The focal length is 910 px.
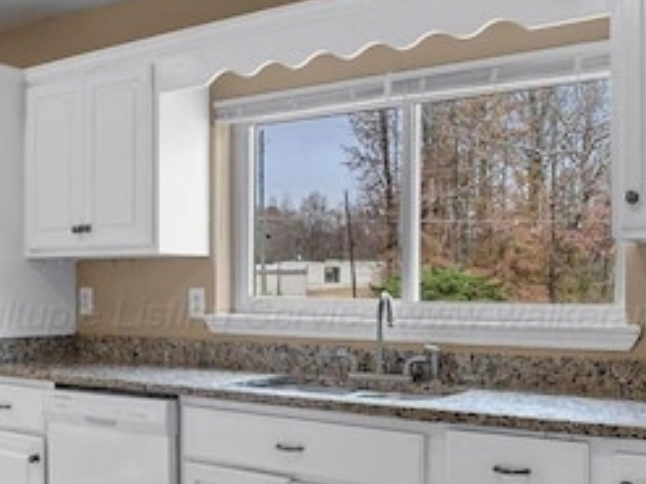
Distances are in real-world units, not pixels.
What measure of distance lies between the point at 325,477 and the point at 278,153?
151 cm

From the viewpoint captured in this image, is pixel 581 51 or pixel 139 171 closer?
pixel 581 51

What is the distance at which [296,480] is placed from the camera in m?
2.69

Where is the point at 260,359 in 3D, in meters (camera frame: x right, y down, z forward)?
(-0.25, 0.46, 3.51)

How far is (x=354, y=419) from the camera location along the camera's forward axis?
259cm

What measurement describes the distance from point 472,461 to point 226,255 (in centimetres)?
166

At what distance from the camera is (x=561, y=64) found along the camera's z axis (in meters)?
3.02

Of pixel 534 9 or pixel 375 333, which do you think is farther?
pixel 375 333

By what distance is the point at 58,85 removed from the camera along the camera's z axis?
12.5 feet

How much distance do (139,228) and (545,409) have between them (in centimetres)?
175

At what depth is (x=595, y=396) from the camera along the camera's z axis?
9.12 feet

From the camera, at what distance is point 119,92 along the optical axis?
3.58 metres

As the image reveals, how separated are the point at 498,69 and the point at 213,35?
101cm

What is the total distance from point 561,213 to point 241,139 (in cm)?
135

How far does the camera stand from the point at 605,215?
300cm

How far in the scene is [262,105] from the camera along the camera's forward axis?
12.0 feet

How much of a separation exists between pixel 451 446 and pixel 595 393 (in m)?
0.61

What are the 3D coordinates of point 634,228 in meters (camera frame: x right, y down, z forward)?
(0.83, -0.03, 2.54)

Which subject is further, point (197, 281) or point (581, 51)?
point (197, 281)

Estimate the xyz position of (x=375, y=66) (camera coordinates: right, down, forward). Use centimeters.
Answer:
(18, -63, 338)
